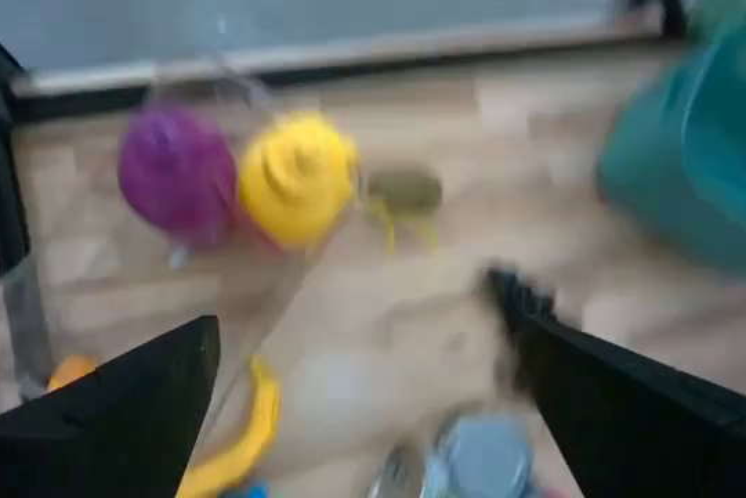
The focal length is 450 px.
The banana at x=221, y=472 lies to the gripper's left.
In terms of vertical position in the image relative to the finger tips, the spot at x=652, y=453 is further down.
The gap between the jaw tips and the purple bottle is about 6.7 inches.
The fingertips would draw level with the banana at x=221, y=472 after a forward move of 7.4 inches.
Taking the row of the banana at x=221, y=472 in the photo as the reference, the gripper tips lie above it.
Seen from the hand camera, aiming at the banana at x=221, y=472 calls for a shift down.
